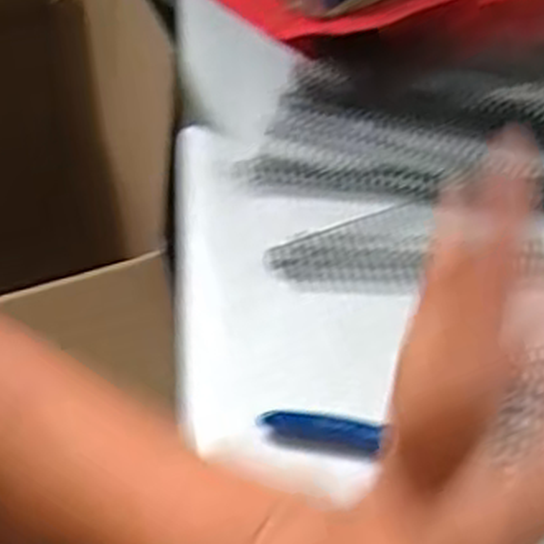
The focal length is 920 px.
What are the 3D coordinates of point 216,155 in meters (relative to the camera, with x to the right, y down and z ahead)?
(-0.035, -0.074, 0.579)

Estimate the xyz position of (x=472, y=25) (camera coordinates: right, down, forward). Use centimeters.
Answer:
(15.6, -19.2, 70.4)

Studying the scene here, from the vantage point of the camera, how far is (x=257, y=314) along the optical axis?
0.50 meters

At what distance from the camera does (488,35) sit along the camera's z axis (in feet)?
2.35

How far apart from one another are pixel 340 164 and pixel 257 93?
9.0 cm

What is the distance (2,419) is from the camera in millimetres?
283

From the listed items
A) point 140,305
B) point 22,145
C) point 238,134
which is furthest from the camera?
point 22,145

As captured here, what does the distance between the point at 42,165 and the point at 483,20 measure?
634 mm

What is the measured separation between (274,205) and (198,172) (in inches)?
2.24

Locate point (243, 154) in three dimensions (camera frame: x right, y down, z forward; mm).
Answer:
(-18, -75, 578)

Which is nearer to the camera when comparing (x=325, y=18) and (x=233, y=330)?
(x=233, y=330)

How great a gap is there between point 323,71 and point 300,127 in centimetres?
6.7

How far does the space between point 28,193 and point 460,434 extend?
106.8cm

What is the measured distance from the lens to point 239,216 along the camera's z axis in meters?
0.54

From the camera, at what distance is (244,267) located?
0.52 m

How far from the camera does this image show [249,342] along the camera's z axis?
0.50m

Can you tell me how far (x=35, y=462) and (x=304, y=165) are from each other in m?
0.33

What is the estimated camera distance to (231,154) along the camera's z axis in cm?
57.8

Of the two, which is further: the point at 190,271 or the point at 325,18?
the point at 325,18

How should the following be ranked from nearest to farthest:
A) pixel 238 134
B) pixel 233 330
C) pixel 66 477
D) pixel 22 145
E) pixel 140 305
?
pixel 66 477 → pixel 233 330 → pixel 238 134 → pixel 140 305 → pixel 22 145

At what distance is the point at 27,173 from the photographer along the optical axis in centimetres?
114.9

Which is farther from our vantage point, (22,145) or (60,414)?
(22,145)

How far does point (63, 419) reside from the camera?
0.942 ft
